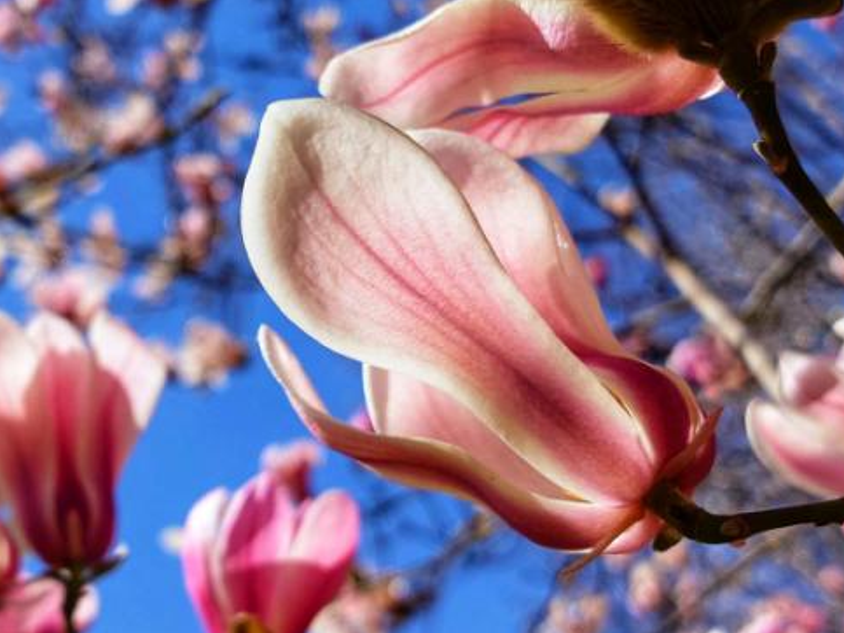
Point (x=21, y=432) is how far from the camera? 0.413 meters
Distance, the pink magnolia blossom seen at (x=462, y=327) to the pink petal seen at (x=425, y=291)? 0.007 meters
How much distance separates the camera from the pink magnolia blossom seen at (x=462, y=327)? 0.213 meters
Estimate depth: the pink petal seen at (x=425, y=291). 0.211 meters
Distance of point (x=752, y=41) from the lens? 0.215 meters
